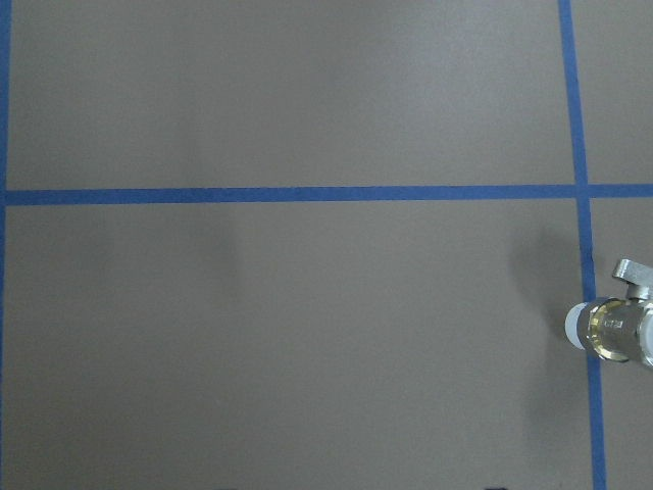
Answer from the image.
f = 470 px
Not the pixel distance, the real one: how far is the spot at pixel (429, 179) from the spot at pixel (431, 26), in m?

The distance is about 0.113 m.

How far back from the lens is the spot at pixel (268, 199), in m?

Its depth is about 0.325 m.

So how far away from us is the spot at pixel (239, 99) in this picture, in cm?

Somewhere near 32.8 cm.

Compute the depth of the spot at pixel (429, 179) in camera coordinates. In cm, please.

It's roughly 33.5 cm from the lens.

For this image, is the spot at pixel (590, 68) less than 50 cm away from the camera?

Yes.

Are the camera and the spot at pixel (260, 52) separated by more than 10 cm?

Yes.

